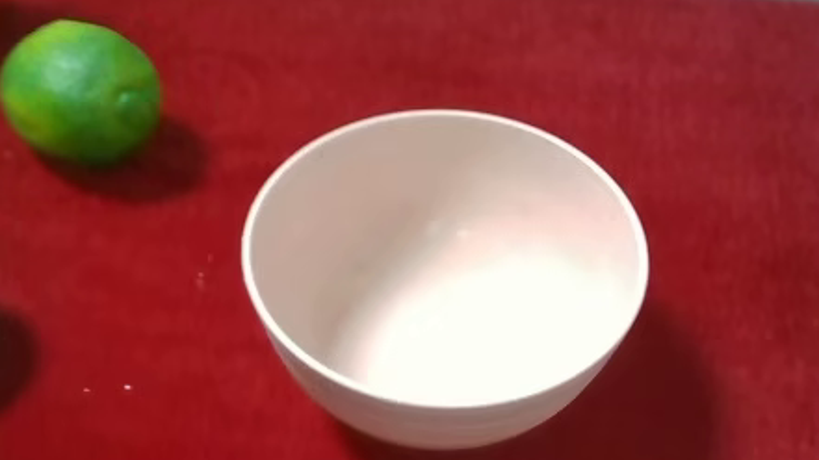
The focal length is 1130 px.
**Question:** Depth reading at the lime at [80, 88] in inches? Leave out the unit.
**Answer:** 19.7

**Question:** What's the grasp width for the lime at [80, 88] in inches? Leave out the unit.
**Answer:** 2.8

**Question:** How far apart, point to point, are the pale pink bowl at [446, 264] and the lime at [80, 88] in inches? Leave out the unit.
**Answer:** 7.1

